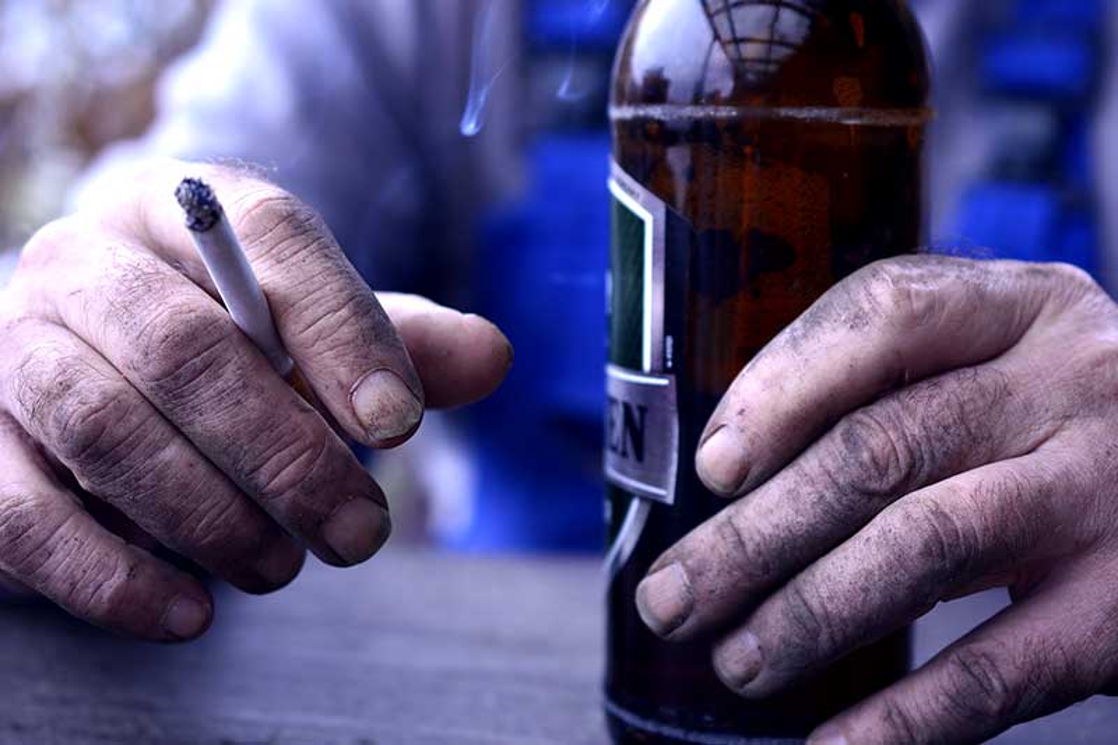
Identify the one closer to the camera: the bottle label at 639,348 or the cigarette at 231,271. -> The cigarette
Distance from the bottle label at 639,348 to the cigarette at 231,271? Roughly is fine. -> Approx. 10 centimetres
